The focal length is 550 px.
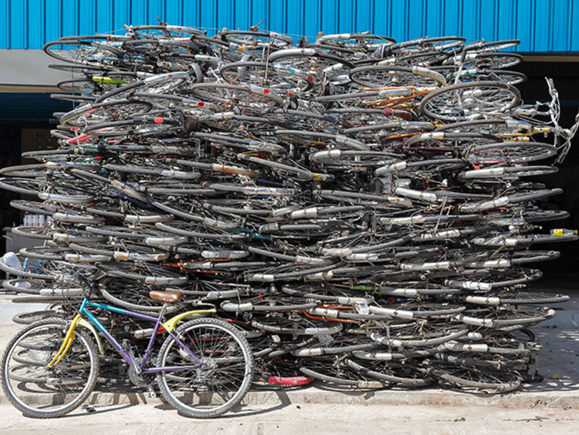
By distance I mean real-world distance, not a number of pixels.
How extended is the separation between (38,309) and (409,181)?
22.3 feet

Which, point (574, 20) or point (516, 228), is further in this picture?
point (574, 20)

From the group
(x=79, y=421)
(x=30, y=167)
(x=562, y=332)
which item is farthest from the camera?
(x=562, y=332)

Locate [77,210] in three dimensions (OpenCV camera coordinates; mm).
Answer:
(-2492, -85, 6514)

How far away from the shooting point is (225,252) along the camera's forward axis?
593cm

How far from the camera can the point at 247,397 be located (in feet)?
19.0

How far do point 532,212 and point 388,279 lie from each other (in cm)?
202

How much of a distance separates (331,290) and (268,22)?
6.15 m

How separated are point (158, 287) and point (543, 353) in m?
5.26

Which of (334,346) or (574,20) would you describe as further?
(574,20)

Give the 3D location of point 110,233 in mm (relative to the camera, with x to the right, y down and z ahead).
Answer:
(-1890, 173, 5844)

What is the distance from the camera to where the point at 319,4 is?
1030cm

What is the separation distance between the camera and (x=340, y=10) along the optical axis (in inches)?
406

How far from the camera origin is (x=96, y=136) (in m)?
6.36

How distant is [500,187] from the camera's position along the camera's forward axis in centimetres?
627

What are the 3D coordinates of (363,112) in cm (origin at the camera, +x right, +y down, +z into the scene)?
(81, -116, 612)

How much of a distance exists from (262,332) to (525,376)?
299 centimetres

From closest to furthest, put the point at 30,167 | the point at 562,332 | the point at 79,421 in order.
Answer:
the point at 79,421, the point at 30,167, the point at 562,332

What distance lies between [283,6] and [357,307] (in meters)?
6.60

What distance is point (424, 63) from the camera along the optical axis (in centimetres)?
713

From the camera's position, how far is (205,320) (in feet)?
17.9

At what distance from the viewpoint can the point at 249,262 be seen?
19.7 feet

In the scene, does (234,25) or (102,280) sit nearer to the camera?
(102,280)
